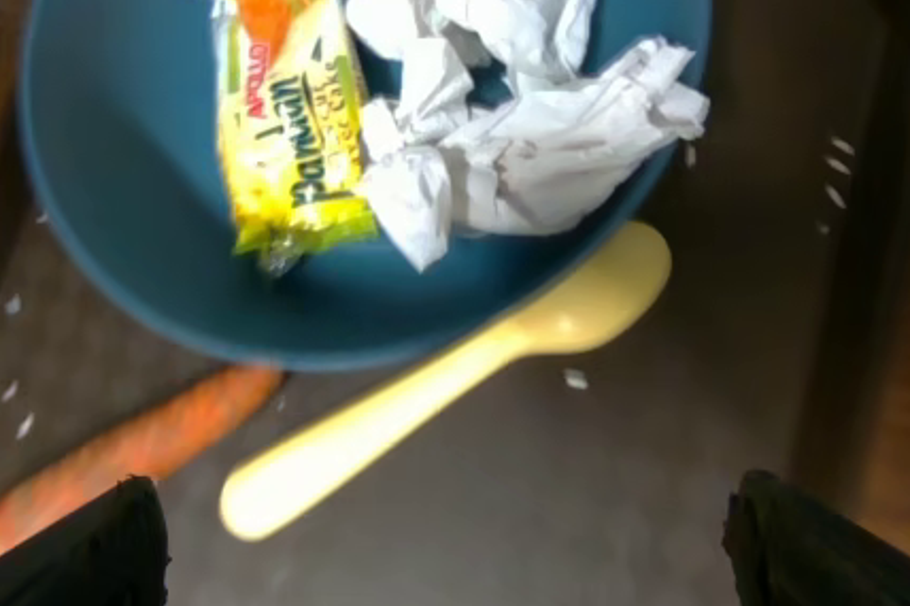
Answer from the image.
Input: Which way should the bowl @ [143, 137] slide to reach the nearer side edge of the photo, left or right?
Output: left
Input: If air were blown at the bowl @ [143, 137] from the outside inward toward the photo's middle, which way would the bowl @ [143, 137] be pushed, left or right?
Output: right
